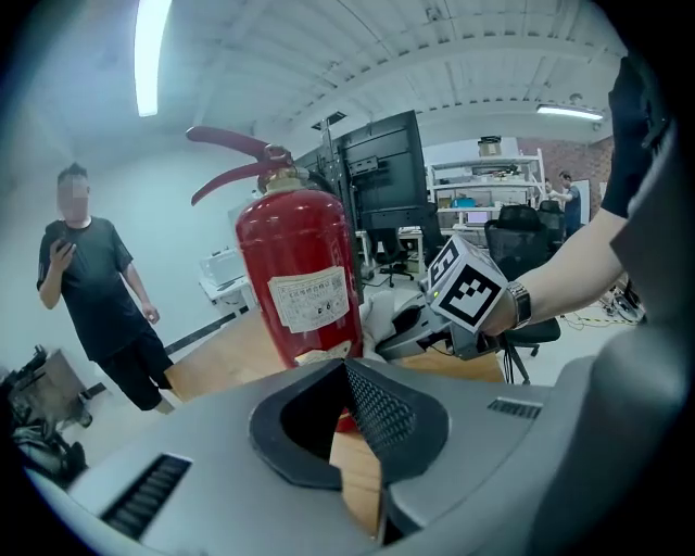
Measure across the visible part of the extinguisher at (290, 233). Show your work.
Real span ~ 10.7 cm
Endpoints: (245, 260), (341, 204)
Span in the image = sqrt((341 - 245)**2 + (260 - 204)**2) = 111 px
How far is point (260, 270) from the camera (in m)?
0.140
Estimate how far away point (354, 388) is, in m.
0.086
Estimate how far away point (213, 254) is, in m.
1.207
